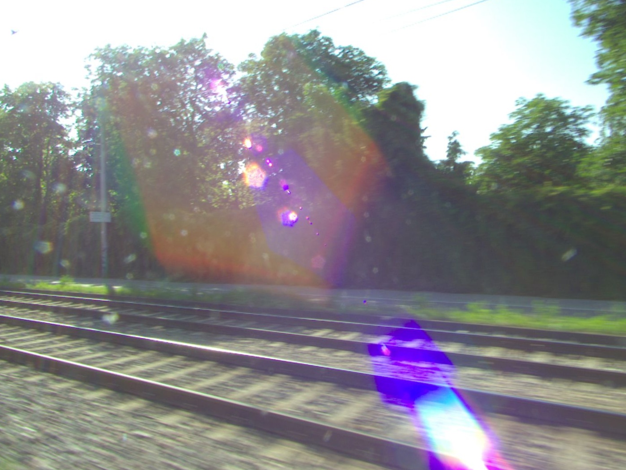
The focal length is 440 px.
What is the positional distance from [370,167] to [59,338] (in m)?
10.6

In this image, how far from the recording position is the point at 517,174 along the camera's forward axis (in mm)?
18768

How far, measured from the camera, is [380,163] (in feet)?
50.2

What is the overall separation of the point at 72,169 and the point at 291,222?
86.9ft

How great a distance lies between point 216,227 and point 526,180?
1430 centimetres

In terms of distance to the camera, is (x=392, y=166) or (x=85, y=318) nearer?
(x=85, y=318)

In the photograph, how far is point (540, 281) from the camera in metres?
12.2

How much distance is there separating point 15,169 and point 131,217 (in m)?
20.0

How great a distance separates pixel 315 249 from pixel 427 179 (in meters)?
4.84

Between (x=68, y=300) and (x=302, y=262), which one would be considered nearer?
(x=68, y=300)

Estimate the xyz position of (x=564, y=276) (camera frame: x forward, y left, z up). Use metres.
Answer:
(11.67, -6.87, -1.07)

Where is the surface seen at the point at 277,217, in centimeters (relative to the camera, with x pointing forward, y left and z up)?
(1742, 136, 66)

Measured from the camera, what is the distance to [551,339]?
7.12 metres

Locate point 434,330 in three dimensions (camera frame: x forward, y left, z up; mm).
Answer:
(8264, -2338, -1763)

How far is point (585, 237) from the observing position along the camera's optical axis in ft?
37.6

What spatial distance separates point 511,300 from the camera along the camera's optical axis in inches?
459

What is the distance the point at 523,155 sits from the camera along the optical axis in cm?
2074

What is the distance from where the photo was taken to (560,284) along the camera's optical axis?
11713 mm

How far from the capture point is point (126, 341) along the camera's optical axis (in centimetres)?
745

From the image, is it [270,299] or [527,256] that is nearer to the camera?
[270,299]

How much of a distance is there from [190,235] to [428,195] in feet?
37.1

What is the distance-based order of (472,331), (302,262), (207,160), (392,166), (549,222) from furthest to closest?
1. (207,160)
2. (302,262)
3. (392,166)
4. (549,222)
5. (472,331)

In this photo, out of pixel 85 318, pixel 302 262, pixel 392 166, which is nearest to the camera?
pixel 85 318
